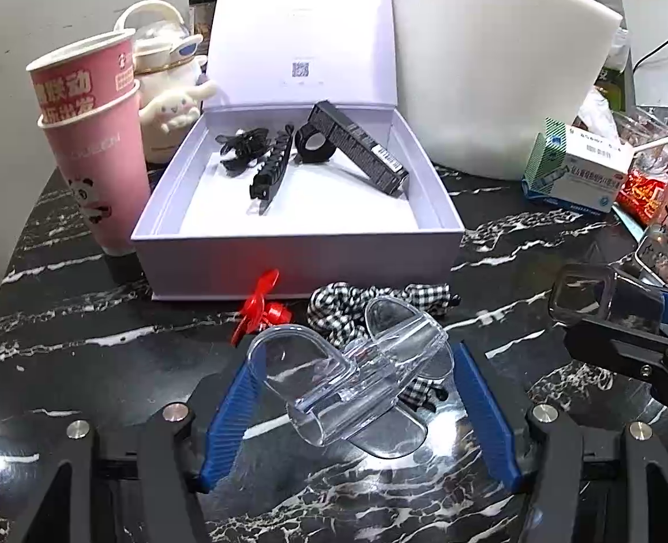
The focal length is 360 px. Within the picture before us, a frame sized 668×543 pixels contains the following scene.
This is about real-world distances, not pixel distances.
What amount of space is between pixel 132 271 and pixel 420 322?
0.810 feet

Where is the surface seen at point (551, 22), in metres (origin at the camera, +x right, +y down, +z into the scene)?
(0.213, -0.245, 0.236)

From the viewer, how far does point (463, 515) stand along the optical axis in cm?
14.8

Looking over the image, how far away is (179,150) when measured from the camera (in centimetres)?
28.7

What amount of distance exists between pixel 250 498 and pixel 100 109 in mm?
248

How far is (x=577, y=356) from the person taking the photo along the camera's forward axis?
116 millimetres

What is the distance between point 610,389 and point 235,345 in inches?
10.72

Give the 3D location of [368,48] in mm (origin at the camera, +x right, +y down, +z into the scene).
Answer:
(38, -261, 355)

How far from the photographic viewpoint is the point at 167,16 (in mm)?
304

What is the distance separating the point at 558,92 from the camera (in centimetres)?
29.1

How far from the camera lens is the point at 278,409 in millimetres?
193

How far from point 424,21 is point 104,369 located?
17.81 inches

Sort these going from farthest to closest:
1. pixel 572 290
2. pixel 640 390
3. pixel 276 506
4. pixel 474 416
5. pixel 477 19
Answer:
pixel 477 19 > pixel 640 390 > pixel 276 506 > pixel 572 290 > pixel 474 416

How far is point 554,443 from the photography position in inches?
2.40

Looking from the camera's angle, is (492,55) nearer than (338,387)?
No

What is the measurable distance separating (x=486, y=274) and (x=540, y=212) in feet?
0.466

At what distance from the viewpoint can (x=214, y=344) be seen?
0.726 feet

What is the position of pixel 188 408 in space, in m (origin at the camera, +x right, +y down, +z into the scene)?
(-0.037, 0.035, 0.079)

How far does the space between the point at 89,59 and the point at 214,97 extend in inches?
8.30

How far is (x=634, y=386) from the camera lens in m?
0.191

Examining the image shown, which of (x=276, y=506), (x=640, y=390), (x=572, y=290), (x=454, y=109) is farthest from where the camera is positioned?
(x=454, y=109)

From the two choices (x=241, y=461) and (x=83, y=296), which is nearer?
(x=241, y=461)

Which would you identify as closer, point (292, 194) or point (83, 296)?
point (83, 296)
